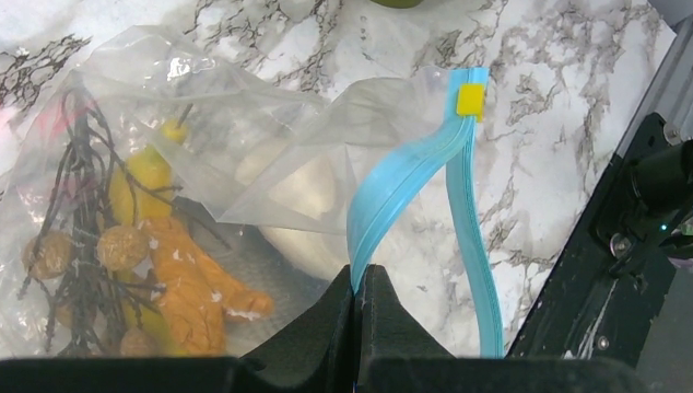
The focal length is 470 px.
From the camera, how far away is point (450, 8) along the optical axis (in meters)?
0.449

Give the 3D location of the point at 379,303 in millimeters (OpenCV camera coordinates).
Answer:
(8, 24, 106)

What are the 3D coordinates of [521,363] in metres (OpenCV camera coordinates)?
(0.013, 0.012, 0.032)

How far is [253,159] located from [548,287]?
10.78 inches

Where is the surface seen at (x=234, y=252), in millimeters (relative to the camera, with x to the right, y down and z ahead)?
(-66, 33, 287)

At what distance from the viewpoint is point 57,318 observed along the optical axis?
0.858 ft

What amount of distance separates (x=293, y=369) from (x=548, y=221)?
400mm

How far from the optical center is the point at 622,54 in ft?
1.754

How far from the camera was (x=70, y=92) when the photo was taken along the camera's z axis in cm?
29.4

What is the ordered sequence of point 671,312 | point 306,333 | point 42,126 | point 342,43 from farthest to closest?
point 671,312
point 342,43
point 42,126
point 306,333

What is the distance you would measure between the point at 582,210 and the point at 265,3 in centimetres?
33.9

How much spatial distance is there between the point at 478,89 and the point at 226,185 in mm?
177

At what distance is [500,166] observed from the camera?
41.8 cm

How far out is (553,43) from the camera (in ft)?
1.616

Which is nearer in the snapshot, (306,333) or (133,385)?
(133,385)

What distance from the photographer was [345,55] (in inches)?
15.36

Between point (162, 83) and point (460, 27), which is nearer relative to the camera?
point (162, 83)

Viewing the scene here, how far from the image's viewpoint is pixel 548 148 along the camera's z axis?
44.7 centimetres

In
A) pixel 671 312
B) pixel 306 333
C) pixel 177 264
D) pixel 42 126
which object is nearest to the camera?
pixel 306 333

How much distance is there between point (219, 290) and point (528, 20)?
41.4 centimetres

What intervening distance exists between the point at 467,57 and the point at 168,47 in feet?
0.847

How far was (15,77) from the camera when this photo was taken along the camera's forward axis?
299 millimetres

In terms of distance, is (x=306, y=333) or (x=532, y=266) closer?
(x=306, y=333)
